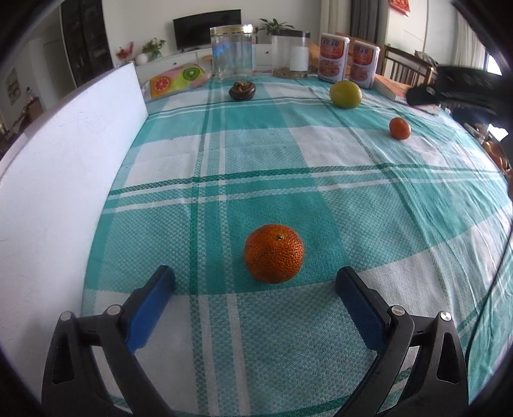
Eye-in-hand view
Looking at this image, is the yellow-green fruit seen at (345, 94) placed to the right or the left of the dark brown fruit seen at (242, 90)?

right

Assess: is the large orange seen at (273, 253) narrow enough for a finger spread of 6.6 cm? Yes or no?

Yes

Would a robot that picked up the large orange seen at (273, 253) and carried it to the yellow-green fruit seen at (345, 94) need to move it farther from the camera or closer to the camera?

farther

Does sliding the dark brown fruit seen at (242, 90) across to the large orange seen at (273, 253) bring it closer to the camera or take it farther from the camera?

closer

Which is it in the photo: is the dark brown fruit seen at (242, 90) up or down from the large orange seen at (273, 253)?

up

